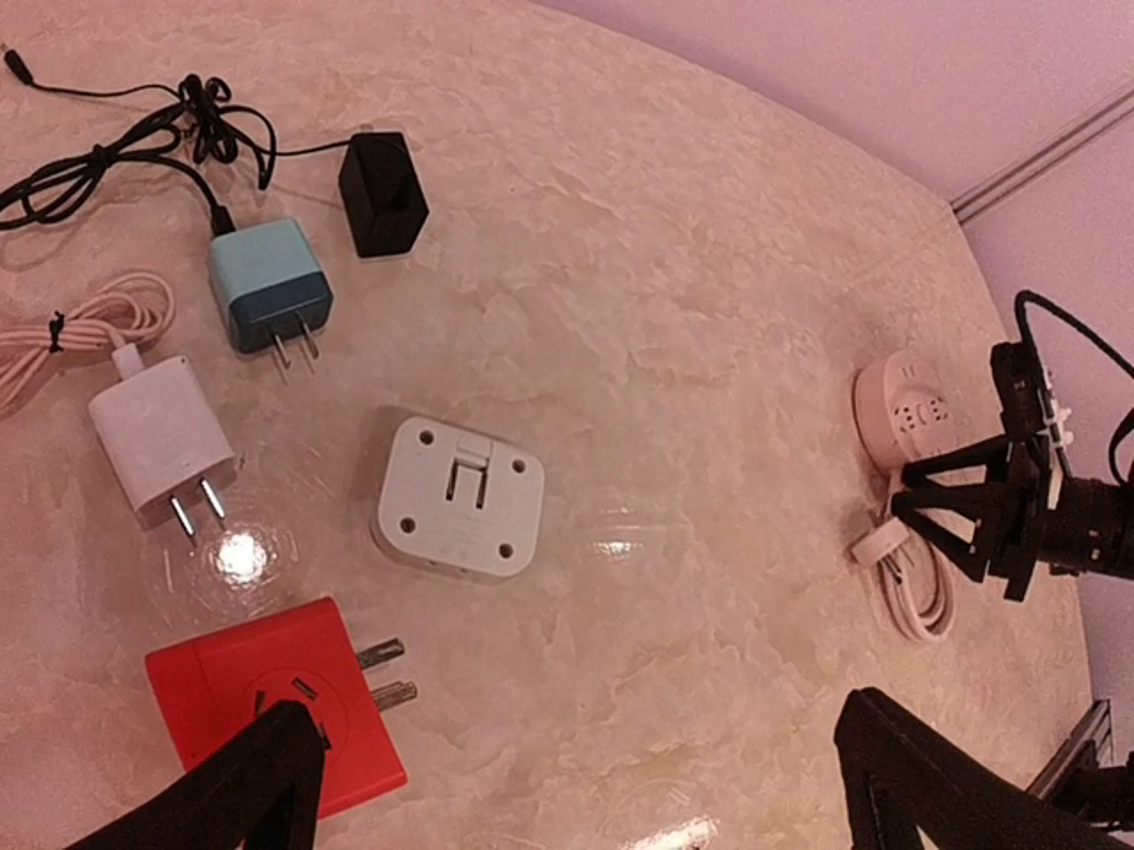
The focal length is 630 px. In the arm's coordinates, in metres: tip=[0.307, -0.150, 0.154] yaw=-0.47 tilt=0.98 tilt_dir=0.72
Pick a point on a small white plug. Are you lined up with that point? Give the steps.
Small white plug: pixel (163, 438)
Going straight down, the gripper lands at: (386, 705)
Error right in the picture ≈ -0.092 m
Error up in the picture ≈ 0.079 m
Picture right, in the arm's axes = (cos(yaw), sin(yaw)) = (cos(-0.47), sin(-0.47)) = (0.892, -0.453)
Picture up, in the arm's axes = (-sin(yaw), cos(yaw)) = (0.453, 0.892)
Move = error right × picture right + error up × picture up = -0.092 × (0.892, -0.453) + 0.079 × (0.453, 0.892) = (-0.046, 0.112) m
New position = tip + move = (0.307, -0.150) + (-0.046, 0.112) = (0.261, -0.038) m
Length of the move = √((-0.046)² + 0.112²) = 0.121 m
Lined up (within 0.02 m)? 0.121 ≥ 0.02, so no
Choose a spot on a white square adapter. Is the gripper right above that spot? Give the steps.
White square adapter: pixel (463, 491)
Going straight down, the gripper lands at: (386, 705)
Error right in the picture ≈ 0.022 m
Error up in the picture ≈ 0.083 m
Picture right, in the arm's axes = (cos(yaw), sin(yaw)) = (cos(-0.47), sin(-0.47)) = (0.892, -0.453)
Picture up, in the arm's axes = (-sin(yaw), cos(yaw)) = (0.453, 0.892)
Move = error right × picture right + error up × picture up = 0.022 × (0.892, -0.453) + 0.083 × (0.453, 0.892) = (0.057, 0.064) m
New position = tip + move = (0.307, -0.150) + (0.057, 0.064) = (0.364, -0.086) m
Length of the move = √(0.057² + 0.064²) = 0.086 m
Lined up (within 0.02 m)? 0.086 ≥ 0.02, so no
